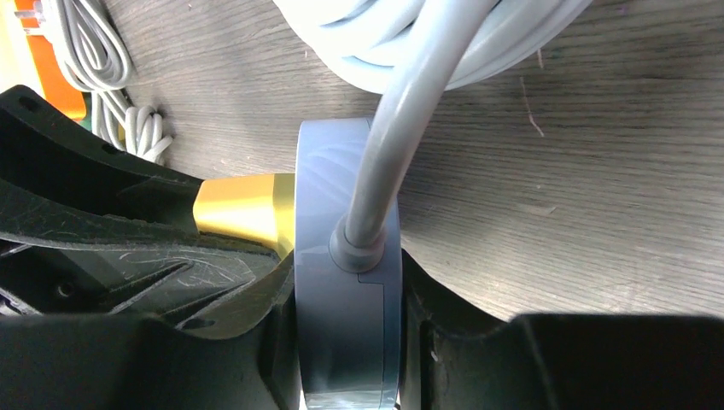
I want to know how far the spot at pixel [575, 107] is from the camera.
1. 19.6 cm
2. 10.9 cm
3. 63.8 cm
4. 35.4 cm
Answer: 2
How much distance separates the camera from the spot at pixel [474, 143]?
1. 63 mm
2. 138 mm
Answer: 2
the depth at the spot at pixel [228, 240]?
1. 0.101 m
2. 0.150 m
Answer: 2
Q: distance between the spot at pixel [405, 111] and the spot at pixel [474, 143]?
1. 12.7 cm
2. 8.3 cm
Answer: 2
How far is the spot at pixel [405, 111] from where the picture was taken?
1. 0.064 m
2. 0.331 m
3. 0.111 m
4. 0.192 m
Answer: 1
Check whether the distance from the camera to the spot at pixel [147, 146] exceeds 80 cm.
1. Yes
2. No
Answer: 2
